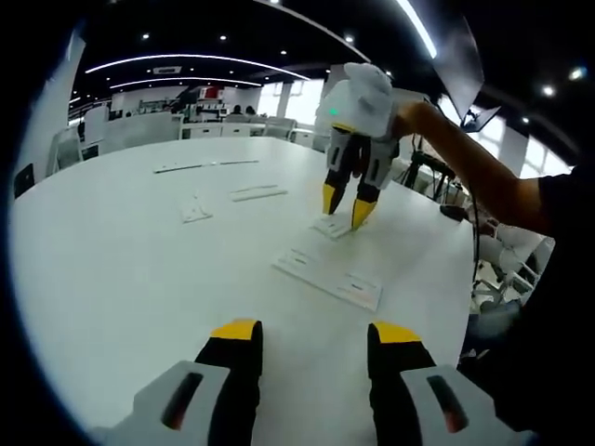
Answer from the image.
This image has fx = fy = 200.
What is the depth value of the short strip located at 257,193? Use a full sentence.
The camera depth at the short strip located at 257,193 is 32.0 centimeters.
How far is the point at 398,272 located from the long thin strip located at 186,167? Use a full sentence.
distance from the point at 398,272 to the long thin strip located at 186,167 is roughly 48.3 centimeters
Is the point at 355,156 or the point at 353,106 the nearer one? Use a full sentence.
When the point at 355,156 and the point at 353,106 are compared by distance to the camera, the closer is the point at 353,106.
